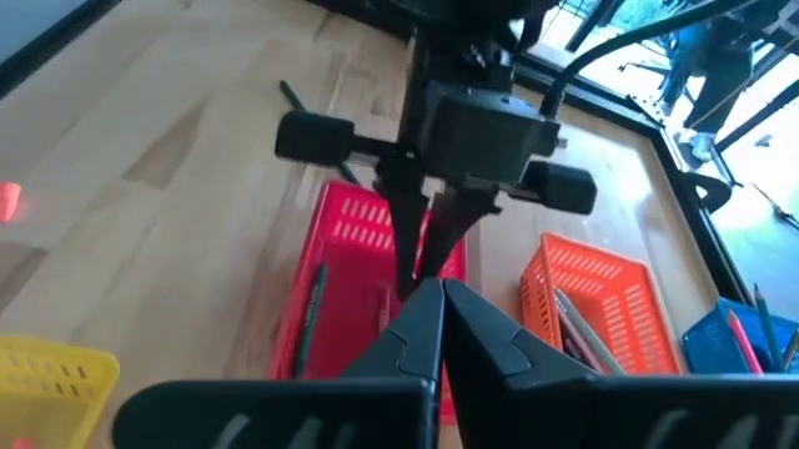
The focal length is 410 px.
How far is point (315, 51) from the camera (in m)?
0.471
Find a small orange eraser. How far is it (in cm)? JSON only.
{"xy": [13, 188], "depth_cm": 25.7}
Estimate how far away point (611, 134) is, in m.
0.611
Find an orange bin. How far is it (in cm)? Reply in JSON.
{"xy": [603, 280], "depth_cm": 37.6}
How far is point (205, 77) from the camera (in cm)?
38.5
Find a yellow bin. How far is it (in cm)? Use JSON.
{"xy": [59, 376], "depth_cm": 19.4}
